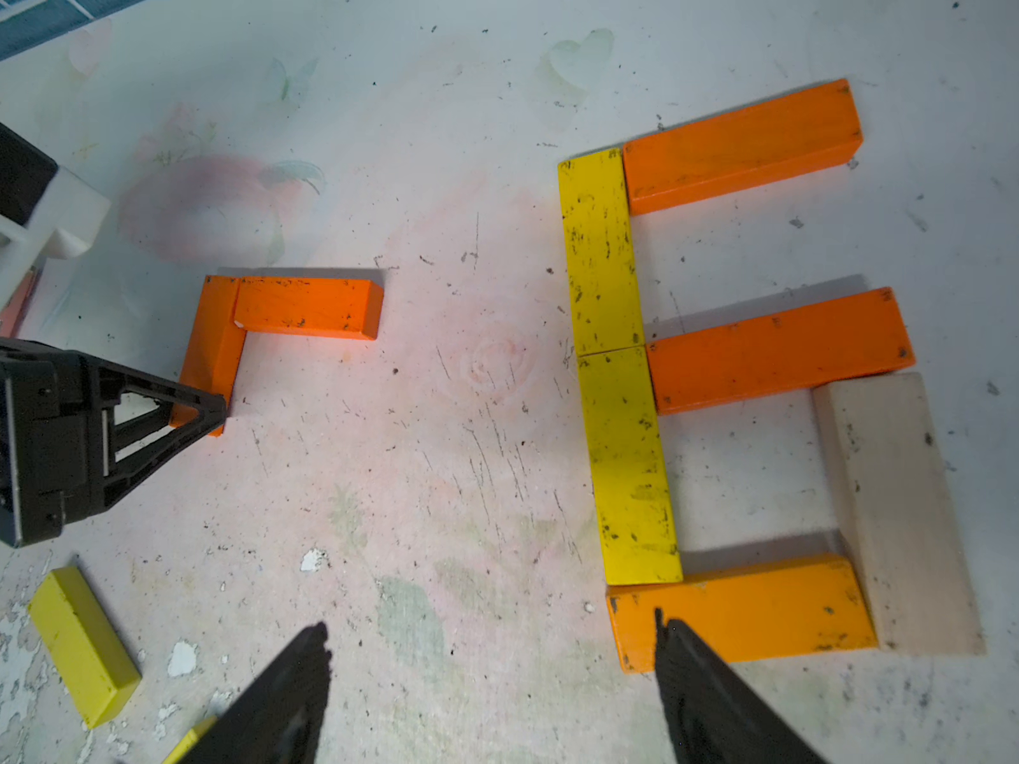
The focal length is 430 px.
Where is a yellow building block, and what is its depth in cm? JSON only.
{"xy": [605, 309], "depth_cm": 19.2}
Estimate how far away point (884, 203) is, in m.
0.18
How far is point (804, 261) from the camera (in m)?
0.18
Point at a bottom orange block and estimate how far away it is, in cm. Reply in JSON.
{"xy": [788, 608], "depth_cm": 15.6}
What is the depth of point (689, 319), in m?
0.20
